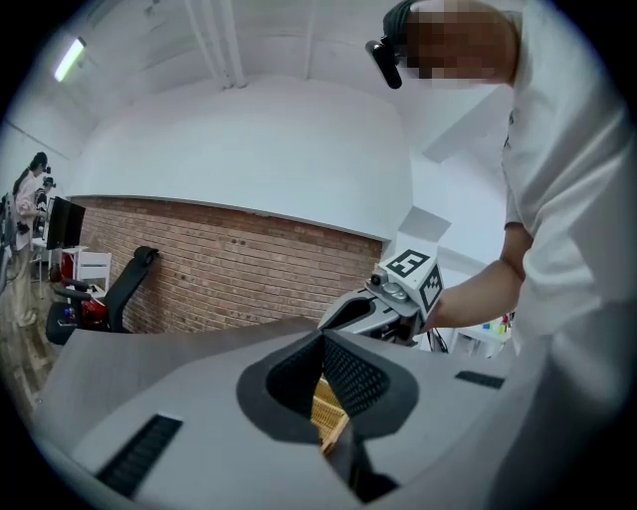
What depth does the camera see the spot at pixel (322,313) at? 113.3 centimeters
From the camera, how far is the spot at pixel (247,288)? 107.3 centimeters
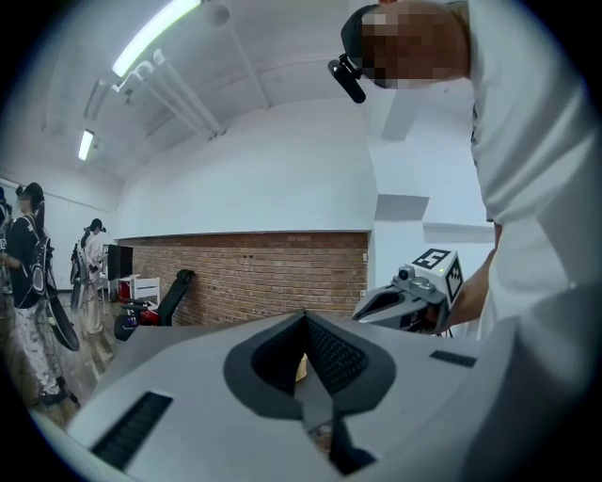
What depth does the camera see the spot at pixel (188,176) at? 156.4 centimeters
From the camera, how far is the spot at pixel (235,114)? 156.3 centimeters
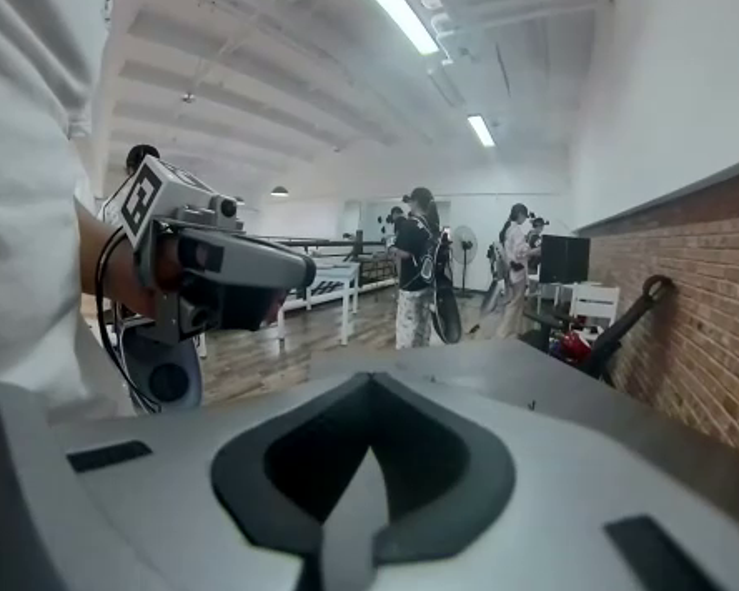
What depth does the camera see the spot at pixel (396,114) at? 403.6 centimeters
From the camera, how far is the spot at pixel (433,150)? 545.8 centimeters
